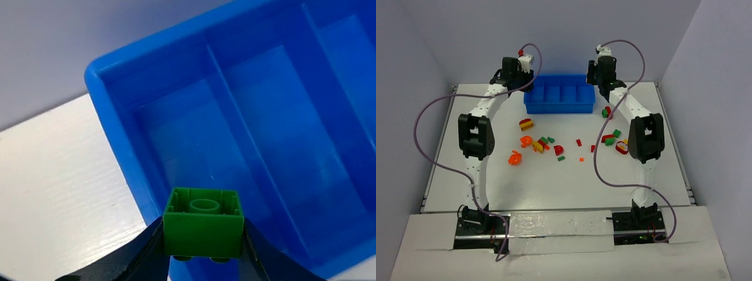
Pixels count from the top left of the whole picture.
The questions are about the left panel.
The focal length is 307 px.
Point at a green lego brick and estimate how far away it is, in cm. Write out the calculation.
Position in the image: (203, 223)
Endpoints: (163, 222), (243, 226)
Apparent size = √((243 − 163)² + (226 − 222)²) = 80 px
Physical size ≈ 3.2 cm
Depth = focal length × physical size / apparent size = 307 × 3.2 / 80 = 12.3 cm
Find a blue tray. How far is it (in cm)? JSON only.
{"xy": [119, 114], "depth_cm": 21.7}
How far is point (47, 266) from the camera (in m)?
0.275
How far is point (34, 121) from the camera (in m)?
0.285
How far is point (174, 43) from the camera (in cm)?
20.9
